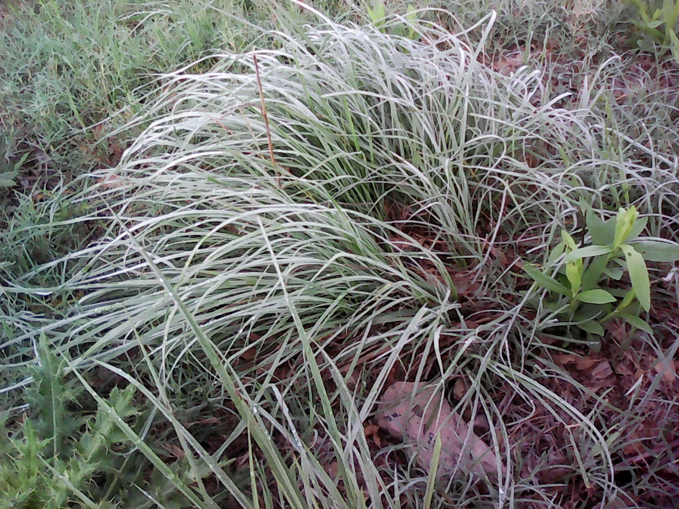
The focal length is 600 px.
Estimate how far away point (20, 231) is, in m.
0.92
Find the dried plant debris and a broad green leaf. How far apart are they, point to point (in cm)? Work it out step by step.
Dried plant debris: pixel (429, 421), depth: about 69.8 cm
Broad green leaf: pixel (638, 275), depth: about 61.6 cm
Gap across the image: about 26.7 cm
Depth gap = 69.8 - 61.6 = 8.2 cm
Distance = sqrt(gap across the image^2 + depth gap^2) = sqrt(26.7^2 + 8.2^2) = 27.9 cm
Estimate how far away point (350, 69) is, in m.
0.91
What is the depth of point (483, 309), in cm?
81.0
